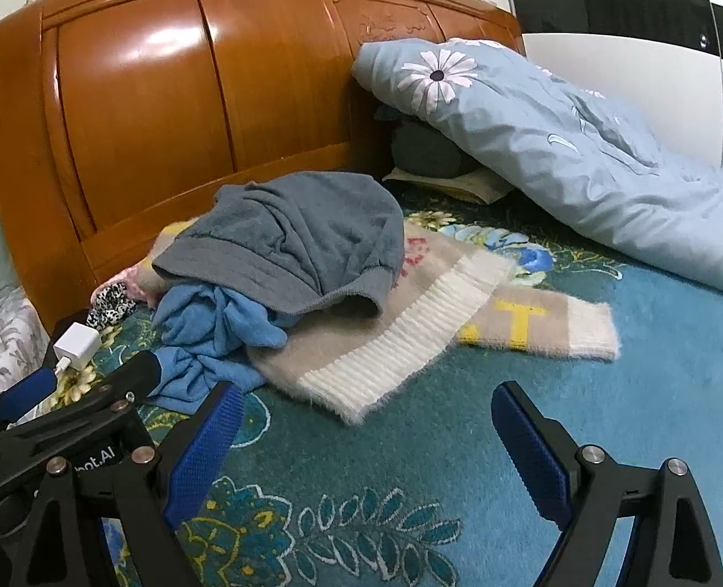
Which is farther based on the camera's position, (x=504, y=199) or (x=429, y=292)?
(x=504, y=199)

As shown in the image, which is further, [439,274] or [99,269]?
[99,269]

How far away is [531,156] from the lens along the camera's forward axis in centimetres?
40.8

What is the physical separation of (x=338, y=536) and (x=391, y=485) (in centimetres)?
4.7

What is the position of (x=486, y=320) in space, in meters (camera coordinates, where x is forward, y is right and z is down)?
(0.296, 0.115, 0.025)

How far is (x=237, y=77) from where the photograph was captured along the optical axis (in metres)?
0.46

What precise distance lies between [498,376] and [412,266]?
143mm

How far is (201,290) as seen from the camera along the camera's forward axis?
0.27 metres

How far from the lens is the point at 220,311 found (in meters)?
0.26

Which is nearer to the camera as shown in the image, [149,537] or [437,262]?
[149,537]

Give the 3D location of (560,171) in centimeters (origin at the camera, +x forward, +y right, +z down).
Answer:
(39.1, 27.8, -17.1)

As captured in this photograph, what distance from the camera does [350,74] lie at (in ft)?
1.95

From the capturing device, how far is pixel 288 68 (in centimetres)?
51.2

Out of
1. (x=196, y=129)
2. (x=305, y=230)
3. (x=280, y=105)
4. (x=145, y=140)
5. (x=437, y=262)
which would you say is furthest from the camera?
(x=280, y=105)

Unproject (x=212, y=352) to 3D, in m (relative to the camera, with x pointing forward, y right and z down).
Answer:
(0.275, -0.132, 0.052)

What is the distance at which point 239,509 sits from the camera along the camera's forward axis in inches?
6.94

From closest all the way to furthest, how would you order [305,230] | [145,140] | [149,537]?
[149,537]
[305,230]
[145,140]

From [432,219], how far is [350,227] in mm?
249

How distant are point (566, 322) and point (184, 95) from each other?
60.3cm

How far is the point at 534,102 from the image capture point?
0.47 m

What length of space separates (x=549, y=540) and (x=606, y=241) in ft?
1.29

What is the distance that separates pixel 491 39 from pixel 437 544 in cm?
133.3

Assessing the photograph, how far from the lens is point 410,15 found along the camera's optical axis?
65.2cm
